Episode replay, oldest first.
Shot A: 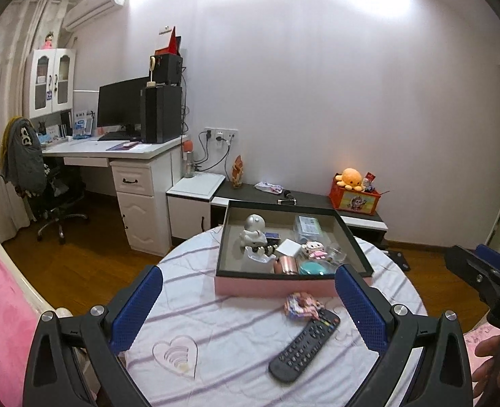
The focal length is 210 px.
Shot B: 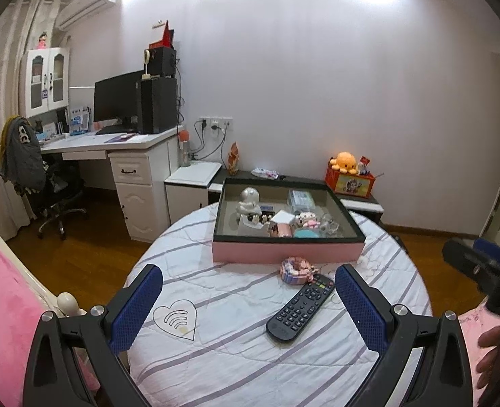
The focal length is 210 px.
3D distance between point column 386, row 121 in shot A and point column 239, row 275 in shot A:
1.5 metres
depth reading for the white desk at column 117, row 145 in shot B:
1.0 metres
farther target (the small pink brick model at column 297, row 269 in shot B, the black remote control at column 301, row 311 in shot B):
the small pink brick model
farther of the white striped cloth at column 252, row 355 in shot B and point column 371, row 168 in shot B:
point column 371, row 168 in shot B
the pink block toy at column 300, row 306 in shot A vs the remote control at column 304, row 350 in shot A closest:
the remote control
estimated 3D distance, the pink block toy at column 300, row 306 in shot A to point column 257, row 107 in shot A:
1.3 metres
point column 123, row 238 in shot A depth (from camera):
1.4 metres
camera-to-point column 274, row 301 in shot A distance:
0.3 metres
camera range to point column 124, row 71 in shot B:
1.3 metres
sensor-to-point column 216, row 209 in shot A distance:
1.3 metres
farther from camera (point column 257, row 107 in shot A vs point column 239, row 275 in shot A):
point column 257, row 107 in shot A
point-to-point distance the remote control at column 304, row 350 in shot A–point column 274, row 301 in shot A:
0.1 metres
